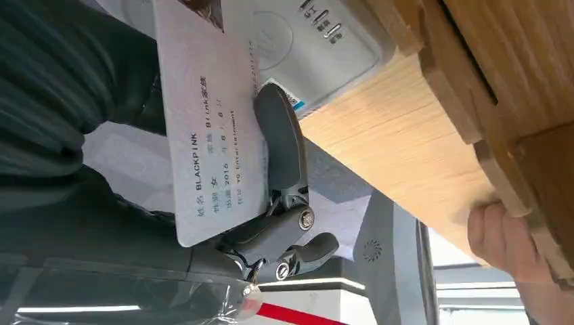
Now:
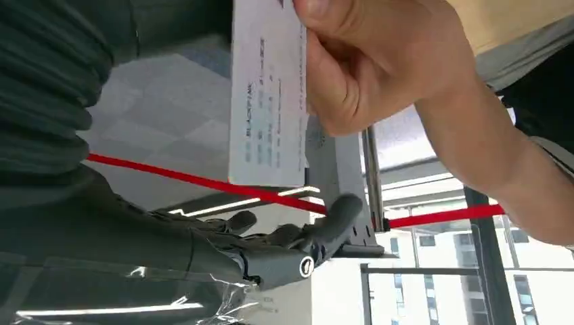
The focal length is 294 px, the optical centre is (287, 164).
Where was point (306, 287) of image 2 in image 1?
out of view
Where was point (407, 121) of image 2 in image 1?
hidden
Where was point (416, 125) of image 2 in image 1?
hidden
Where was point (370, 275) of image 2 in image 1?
out of view
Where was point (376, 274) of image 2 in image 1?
out of view
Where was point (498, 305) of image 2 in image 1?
out of view
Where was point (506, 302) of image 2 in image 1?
out of view
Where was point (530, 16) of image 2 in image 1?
out of view
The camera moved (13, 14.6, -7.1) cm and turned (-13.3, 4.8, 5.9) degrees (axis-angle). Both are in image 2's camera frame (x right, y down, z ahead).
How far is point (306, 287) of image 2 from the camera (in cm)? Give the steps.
In image 1: out of view, so can't triangulate
Depth ≈ 290.0 cm
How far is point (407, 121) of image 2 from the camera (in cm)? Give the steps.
In image 1: hidden, so can't triangulate
Depth ≈ 231.6 cm
